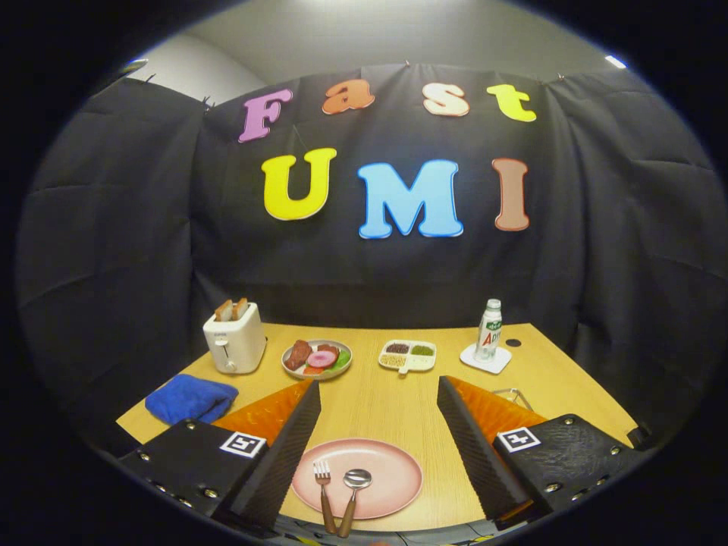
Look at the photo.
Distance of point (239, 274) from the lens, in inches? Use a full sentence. From the lens, point (239, 274) is about 36.4 inches away.
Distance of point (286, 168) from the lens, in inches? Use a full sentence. From the lens, point (286, 168) is about 32.8 inches away.
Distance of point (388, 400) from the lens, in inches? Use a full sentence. From the lens, point (388, 400) is about 17.4 inches away.
